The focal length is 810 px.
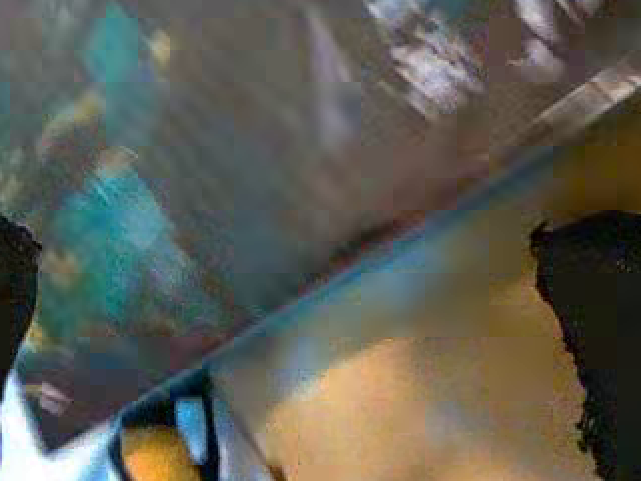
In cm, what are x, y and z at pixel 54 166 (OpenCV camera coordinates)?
(-5.0, -1.4, 14.7)

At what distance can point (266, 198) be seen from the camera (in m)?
0.113

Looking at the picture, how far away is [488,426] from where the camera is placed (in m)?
0.119

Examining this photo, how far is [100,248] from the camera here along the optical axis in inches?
5.58

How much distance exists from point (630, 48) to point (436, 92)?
0.070 feet

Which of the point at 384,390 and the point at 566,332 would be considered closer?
the point at 566,332

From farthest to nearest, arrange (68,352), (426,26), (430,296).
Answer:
(68,352) → (430,296) → (426,26)

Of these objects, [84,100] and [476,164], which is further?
[84,100]

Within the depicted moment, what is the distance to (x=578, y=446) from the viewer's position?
0.112 meters

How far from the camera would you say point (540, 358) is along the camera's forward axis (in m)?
0.113

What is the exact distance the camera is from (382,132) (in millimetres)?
99

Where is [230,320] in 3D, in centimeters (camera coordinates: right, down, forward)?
(-1.4, 1.2, 12.4)

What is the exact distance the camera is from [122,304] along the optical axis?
141 mm

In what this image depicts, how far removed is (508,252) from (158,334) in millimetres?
60

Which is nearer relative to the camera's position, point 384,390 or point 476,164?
point 476,164

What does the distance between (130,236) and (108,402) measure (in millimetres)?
36

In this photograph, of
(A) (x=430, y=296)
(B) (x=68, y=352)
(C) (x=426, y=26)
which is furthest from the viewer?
(B) (x=68, y=352)

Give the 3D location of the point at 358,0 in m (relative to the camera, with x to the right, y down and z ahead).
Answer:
(0.005, -0.029, 0.097)

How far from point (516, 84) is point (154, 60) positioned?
60 mm

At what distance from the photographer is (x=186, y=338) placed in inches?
5.22

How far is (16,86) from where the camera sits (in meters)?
0.151

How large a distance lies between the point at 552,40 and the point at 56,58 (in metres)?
0.092

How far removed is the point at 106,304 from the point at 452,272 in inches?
2.51
